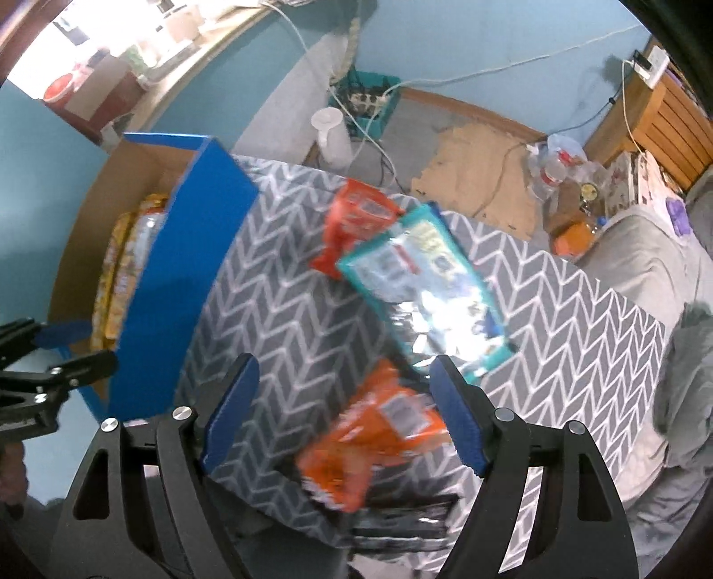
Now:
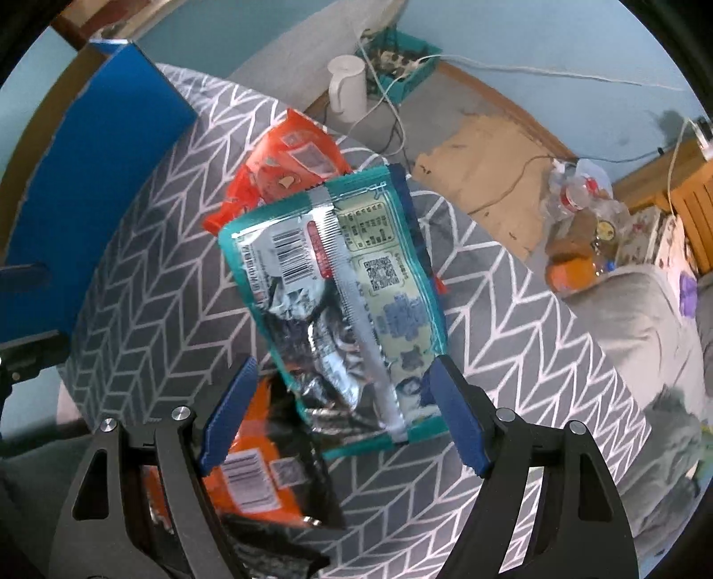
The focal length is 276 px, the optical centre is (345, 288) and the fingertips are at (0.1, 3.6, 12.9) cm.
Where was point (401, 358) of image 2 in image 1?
[467, 310]
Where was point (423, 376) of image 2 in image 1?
[483, 319]
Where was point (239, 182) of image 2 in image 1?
[331, 233]
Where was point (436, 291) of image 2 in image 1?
[474, 268]
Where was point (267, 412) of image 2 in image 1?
[393, 373]
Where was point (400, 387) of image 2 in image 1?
[472, 330]
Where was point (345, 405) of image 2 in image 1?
[442, 351]
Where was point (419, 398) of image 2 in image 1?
[485, 335]
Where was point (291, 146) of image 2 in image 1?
[355, 203]
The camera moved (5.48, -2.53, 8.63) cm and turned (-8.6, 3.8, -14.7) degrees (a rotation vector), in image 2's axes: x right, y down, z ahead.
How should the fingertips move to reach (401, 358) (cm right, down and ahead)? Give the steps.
Match in image 1: (467, 310)
Lens distortion: small
Without the rotation = (467, 310) rotated by (8.6, -3.8, 14.7) degrees = (441, 296)
Disparity in y = 296 - 358 = -62 px
Pixels from centre = 296 - 288 = 8 px
Depth = (focal length × move down - pixels from centre × move ahead) / disparity = (276 × (-2.53) - 8 × 8.63) / (-62) = (-698.28 - 69.04) / (-62) = -767.32 / (-62) = 12.4 cm
Right of the camera ≈ 2.6 cm
Down from the camera ≈ 3.3 cm
Offset = (right, down, depth) - fingertips = (2.6, 3.3, 12.4) - (0.1, 3.6, 12.9) = (2.5, -0.3, -0.5) cm
Between the fingers? maybe
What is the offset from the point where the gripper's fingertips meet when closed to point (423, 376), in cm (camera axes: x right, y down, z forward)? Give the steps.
Match in image 1: (483, 319)
Lens distortion: small
Without the rotation = (483, 319) rotated by (8.6, -3.8, 14.7) degrees = (453, 308)
Disparity in y = 308 - 376 = -68 px
Pixels from centre = 308 - 288 = 20 px
Depth = (focal length × move down - pixels from centre × move ahead) / disparity = (276 × (-2.53) - 20 × 8.63) / (-68) = (-698.28 - 172.6) / (-68) = -870.88 / (-68) = 12.8 cm
Right of the camera ≈ 3.9 cm
Down from the camera ≈ 4.3 cm
Offset = (right, down, depth) - fingertips = (3.9, 4.3, 12.8) - (0.1, 3.6, 12.9) = (3.8, 0.7, -0.1) cm
Between the fingers? maybe
